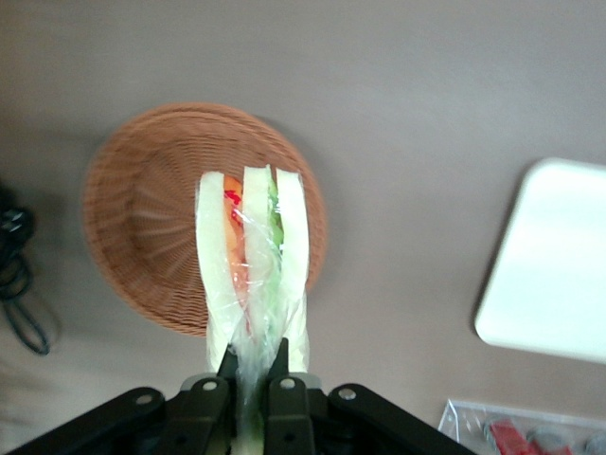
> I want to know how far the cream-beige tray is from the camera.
49.9cm
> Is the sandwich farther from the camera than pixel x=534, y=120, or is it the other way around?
pixel x=534, y=120
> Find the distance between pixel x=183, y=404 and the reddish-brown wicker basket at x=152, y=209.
41.3cm
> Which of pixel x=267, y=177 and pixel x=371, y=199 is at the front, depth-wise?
pixel x=267, y=177
